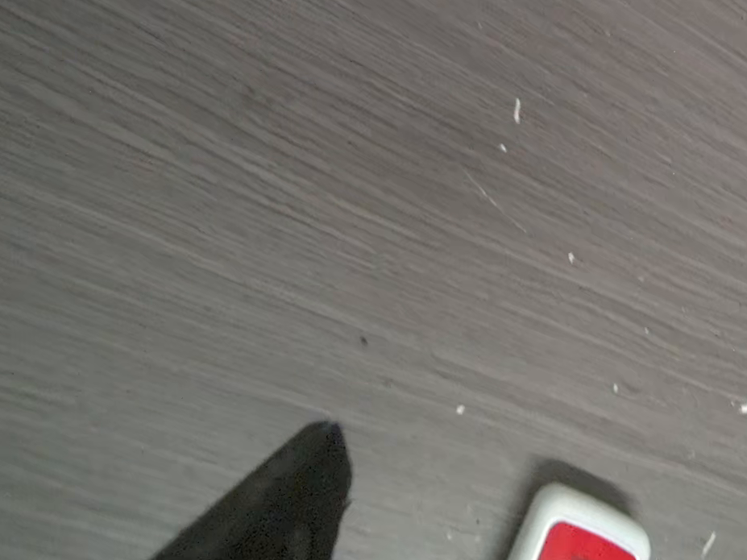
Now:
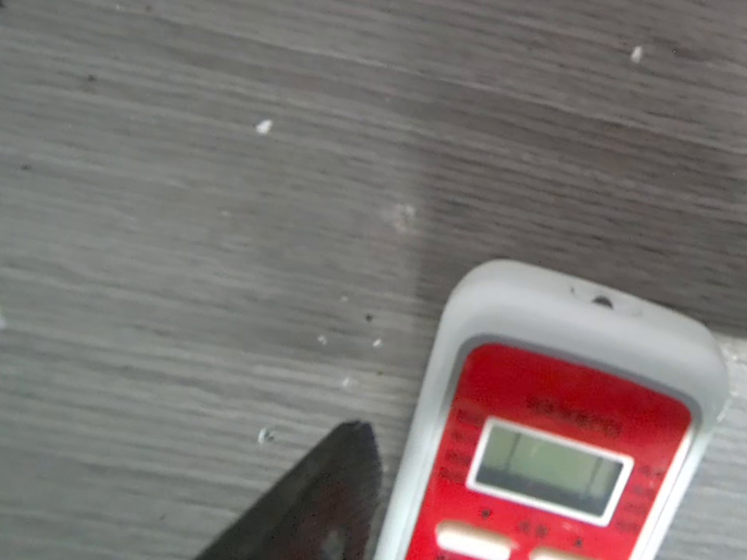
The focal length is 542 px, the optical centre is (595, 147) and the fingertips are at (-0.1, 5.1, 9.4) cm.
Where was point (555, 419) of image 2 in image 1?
out of view
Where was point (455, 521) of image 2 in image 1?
out of view
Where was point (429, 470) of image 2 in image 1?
out of view
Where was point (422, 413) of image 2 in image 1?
out of view
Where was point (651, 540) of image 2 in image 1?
out of view
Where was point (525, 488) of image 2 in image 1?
out of view
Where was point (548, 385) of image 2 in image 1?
[580, 548]
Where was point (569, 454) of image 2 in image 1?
out of view
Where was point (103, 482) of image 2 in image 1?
out of view
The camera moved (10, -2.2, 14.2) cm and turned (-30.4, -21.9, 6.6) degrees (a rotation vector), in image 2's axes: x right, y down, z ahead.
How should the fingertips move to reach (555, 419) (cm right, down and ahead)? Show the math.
Same point in image 1: out of view, so can't triangulate
Depth ~ 9.7 cm
Right of the camera ~ -0.7 cm
Down from the camera ~ 4.6 cm
Offset = (right, down, depth) - fingertips = (-0.7, 4.6, 9.7) - (-0.1, 5.1, 9.4) = (-0.6, -0.5, 0.3) cm
Between the fingers? yes
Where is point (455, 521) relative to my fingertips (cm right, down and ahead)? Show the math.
Same point in image 1: out of view, so can't triangulate
Depth ~ 10.2 cm
Right of the camera ~ -2.7 cm
Down from the camera ~ 6.6 cm
Offset = (right, down, depth) - fingertips = (-2.7, 6.6, 10.2) - (-0.1, 5.1, 9.4) = (-2.6, 1.5, 0.8) cm
Between the fingers? maybe
